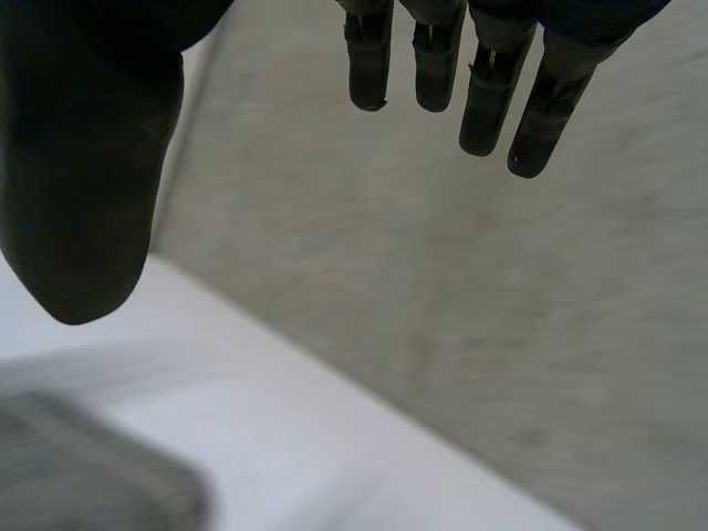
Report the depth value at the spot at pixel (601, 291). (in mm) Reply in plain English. The estimated depth of the spot at pixel (601, 291) from the camera is 533 mm.
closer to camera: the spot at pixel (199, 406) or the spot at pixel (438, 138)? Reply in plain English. The nearer to the camera, of the spot at pixel (199, 406) and the spot at pixel (438, 138), is the spot at pixel (199, 406).
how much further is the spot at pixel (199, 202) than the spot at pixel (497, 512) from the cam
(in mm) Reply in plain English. The front-to-back separation from the spot at pixel (497, 512) back to the spot at pixel (199, 202) is 335 mm.
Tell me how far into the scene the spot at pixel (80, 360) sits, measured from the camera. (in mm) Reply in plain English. The spot at pixel (80, 360) lies at roughly 477 mm from the camera.
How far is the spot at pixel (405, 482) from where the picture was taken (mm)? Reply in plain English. The distance between the lens and the spot at pixel (405, 482) is 493 mm.
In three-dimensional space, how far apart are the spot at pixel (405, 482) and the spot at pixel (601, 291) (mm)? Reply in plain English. The estimated distance from the spot at pixel (601, 291) to the spot at pixel (405, 482) is 329 mm.
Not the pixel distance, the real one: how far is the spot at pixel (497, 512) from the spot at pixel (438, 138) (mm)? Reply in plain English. The distance from the spot at pixel (497, 512) to the spot at pixel (438, 138) is 490 mm.
